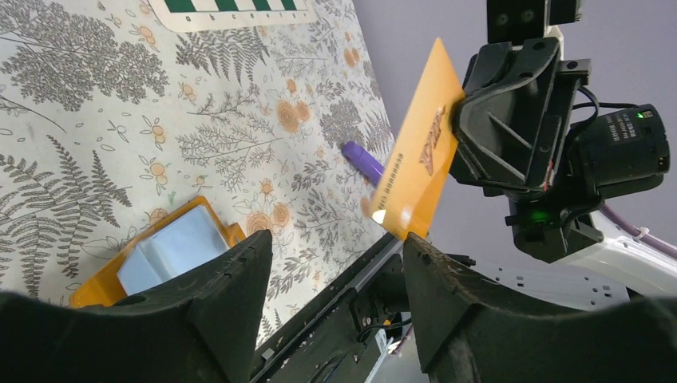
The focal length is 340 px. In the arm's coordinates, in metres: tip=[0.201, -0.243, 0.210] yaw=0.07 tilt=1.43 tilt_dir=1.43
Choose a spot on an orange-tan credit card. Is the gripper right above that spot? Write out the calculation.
Orange-tan credit card: at (407, 195)
Spot straight below the gripper: (335, 238)
Offset right in the picture ≈ 0.008 m
Offset up in the picture ≈ 0.015 m
Picture right, in the arm's axes = (cos(yaw), sin(yaw)) = (cos(0.07), sin(0.07)) = (0.998, 0.070)
Picture up, in the arm's axes = (-sin(yaw), cos(yaw)) = (-0.070, 0.998)
Move = offset right × picture right + offset up × picture up = 0.008 × (0.998, 0.070) + 0.015 × (-0.070, 0.998) = (0.007, 0.016) m
Target = tip + move = (0.201, -0.243) + (0.007, 0.016) = (0.208, -0.227) m
Length of the move = √(0.007² + 0.016²) = 0.017 m
Lined up (within 0.02 m)? 0.017 < 0.02, so yes
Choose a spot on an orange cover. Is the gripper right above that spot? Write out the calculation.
Orange cover: at (88, 294)
Spot straight below the gripper: (335, 238)
Offset right in the picture ≈ -0.028 m
Offset up in the picture ≈ -0.014 m
Picture right, in the arm's axes = (cos(yaw), sin(yaw)) = (cos(0.07), sin(0.07)) = (0.998, 0.070)
Picture up, in the arm's axes = (-sin(yaw), cos(yaw)) = (-0.070, 0.998)
Move = offset right × picture right + offset up × picture up = -0.028 × (0.998, 0.070) + (-0.014) × (-0.070, 0.998) = (-0.027, -0.016) m
Target = tip + move = (0.201, -0.243) + (-0.027, -0.016) = (0.174, -0.259) m
Length of the move = √((-0.027)² + (-0.016)²) = 0.031 m
Lined up (within 0.02 m)? 0.031 ≥ 0.02, so no
